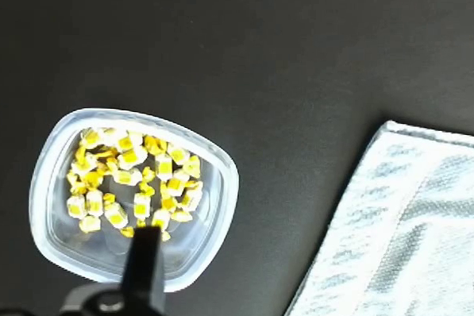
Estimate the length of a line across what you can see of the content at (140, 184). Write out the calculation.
Physical size ≈ 12.7 cm
Edge pixels: (66, 177), (201, 190)
Size in pixels = √((201 − 66)² + (190 − 177)²) = 136 px
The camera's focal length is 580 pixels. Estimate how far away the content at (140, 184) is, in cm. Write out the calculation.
Depth = focal length × physical size / size in pixels = 580 × 12.7 / 136 = 54.2 cm
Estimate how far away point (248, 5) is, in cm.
47.7
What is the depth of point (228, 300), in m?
0.641
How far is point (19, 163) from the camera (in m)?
0.552
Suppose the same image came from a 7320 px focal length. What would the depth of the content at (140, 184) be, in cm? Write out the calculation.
Depth = focal length × physical size / size in pixels = 7320 × 12.7 / 136 = 683.6 cm
